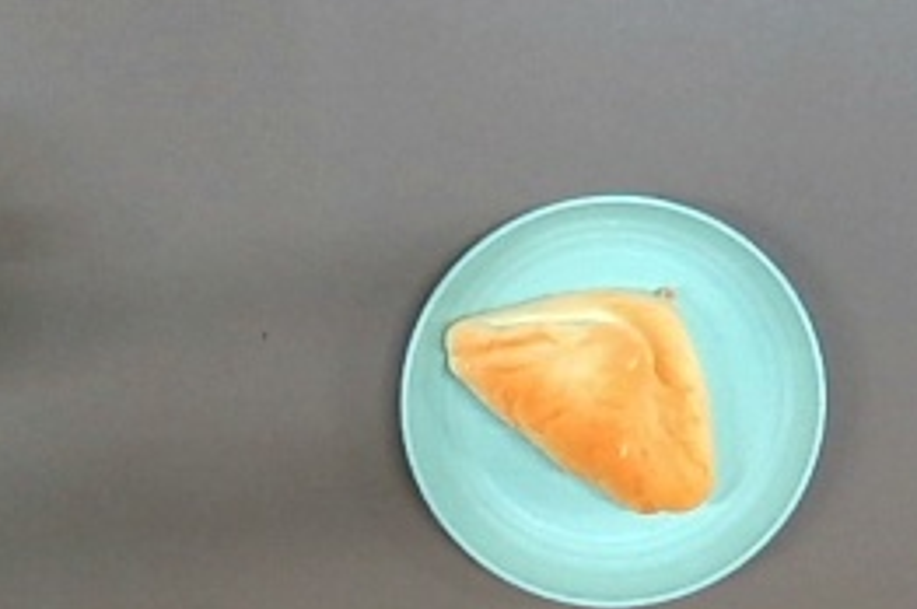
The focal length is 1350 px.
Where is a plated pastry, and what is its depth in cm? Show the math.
Position in the image: (593, 400)
Opposite edges: (484, 402), (708, 402)
Apparent size = 708 − 484 = 224 px
Physical size ≈ 10.5 cm
Depth = focal length × physical size ÷ apparent size = 1350 × 10.5 ÷ 224 = 63.3 cm
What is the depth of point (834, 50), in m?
0.633
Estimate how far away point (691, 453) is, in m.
0.636
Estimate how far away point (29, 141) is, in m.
0.629
